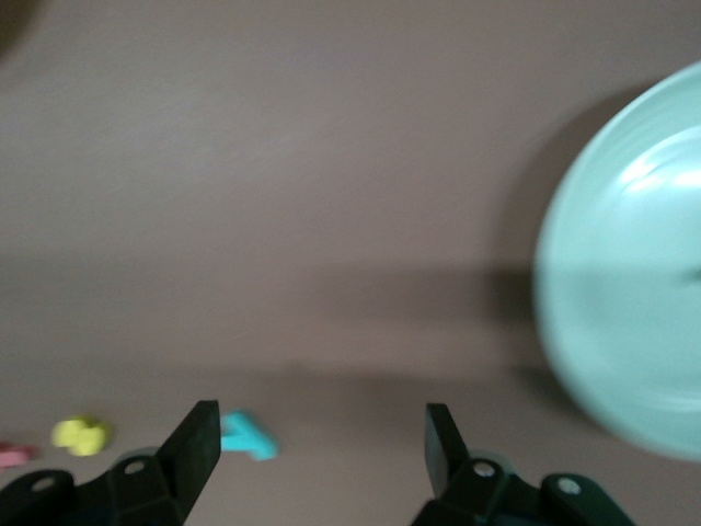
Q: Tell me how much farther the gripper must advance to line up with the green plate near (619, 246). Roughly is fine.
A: ~6 cm
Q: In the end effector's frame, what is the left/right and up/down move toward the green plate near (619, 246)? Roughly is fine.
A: Right by 15 cm and up by 6 cm
